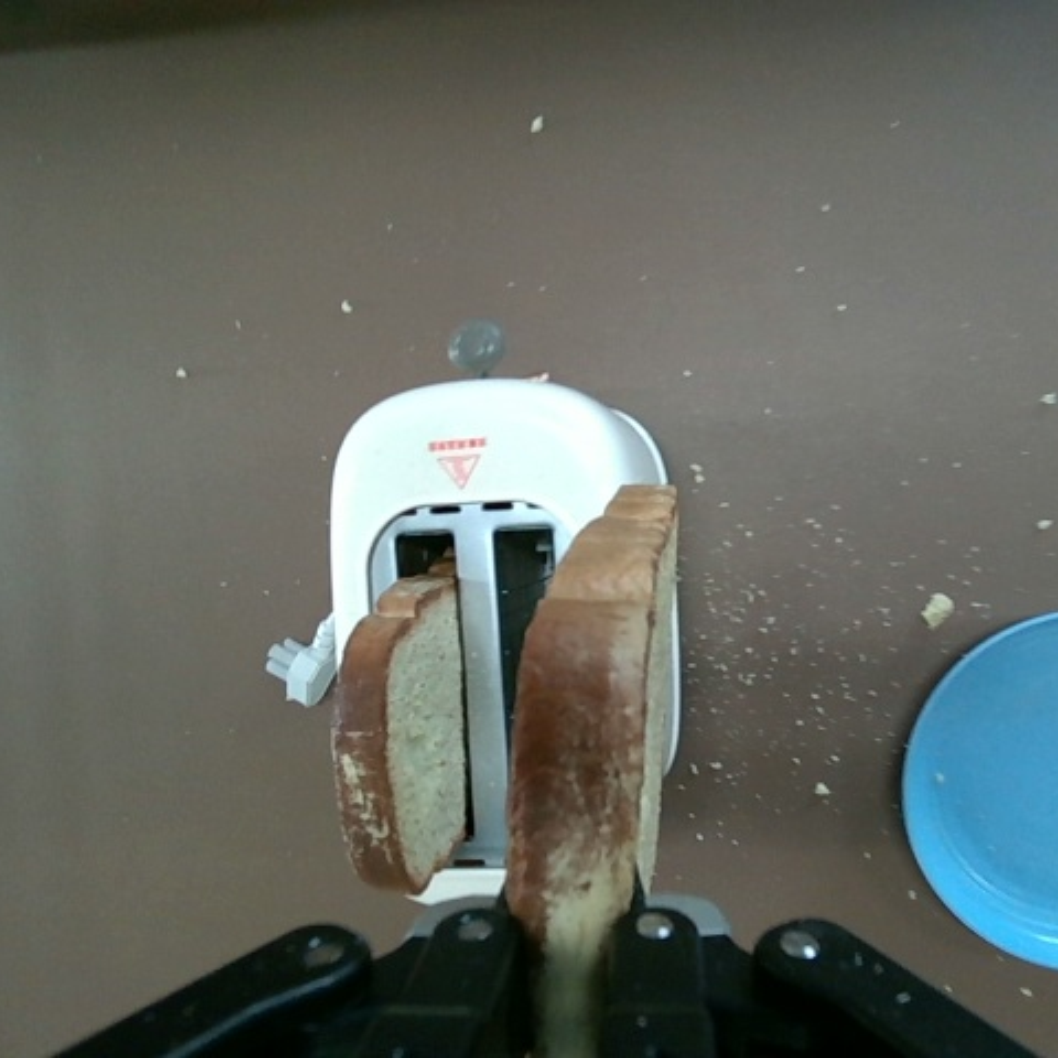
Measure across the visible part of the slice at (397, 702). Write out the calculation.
True size ≈ 10.7 cm
Edge pixels: (394, 584), (404, 890)
Apparent size = √((404 - 394)² + (890 - 584)²) = 306 px
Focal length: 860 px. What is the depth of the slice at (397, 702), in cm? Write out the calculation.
Distance = focal length · true size / apparent size = 860 · 10.7 / 306 = 30.1 cm
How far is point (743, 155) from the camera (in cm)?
48.3
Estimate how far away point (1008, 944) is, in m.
0.466
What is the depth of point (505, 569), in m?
0.355
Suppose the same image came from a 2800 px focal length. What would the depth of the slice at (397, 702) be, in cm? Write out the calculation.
Distance = focal length · true size / apparent size = 2800 · 10.7 / 306 = 97.9 cm
